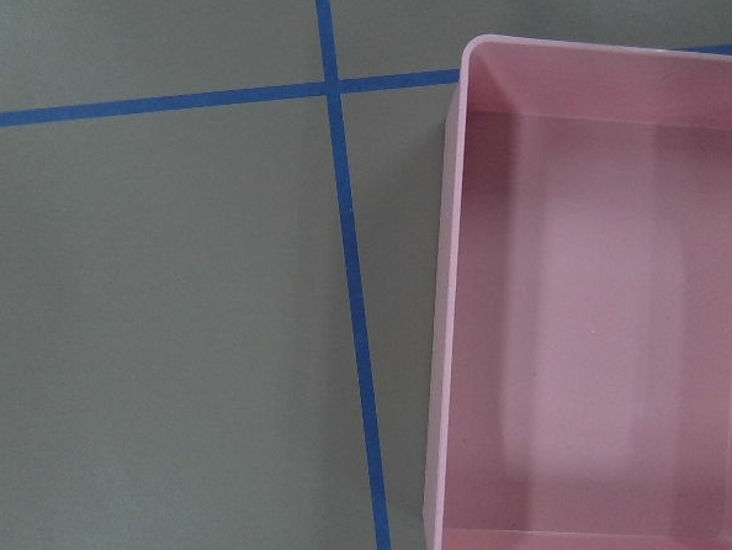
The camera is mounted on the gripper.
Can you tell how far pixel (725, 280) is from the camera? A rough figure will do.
16 in.

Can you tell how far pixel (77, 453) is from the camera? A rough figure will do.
16 in.

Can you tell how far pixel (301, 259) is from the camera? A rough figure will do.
16 in.

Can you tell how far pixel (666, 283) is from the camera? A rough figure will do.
16 in.

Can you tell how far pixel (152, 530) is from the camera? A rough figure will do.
16 in.

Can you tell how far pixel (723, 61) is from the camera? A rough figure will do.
12 in.

